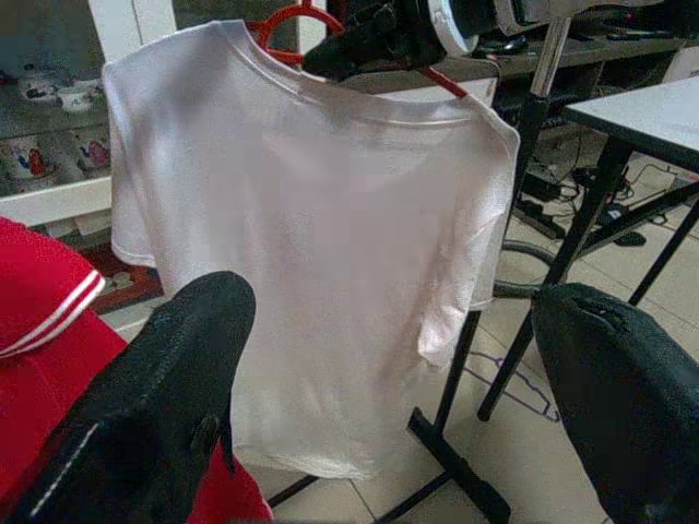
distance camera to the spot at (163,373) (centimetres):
6
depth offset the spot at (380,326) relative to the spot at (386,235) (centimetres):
7
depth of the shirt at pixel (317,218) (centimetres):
43
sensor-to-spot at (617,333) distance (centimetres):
7
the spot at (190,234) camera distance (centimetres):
44
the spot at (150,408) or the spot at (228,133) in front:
spot at (150,408)
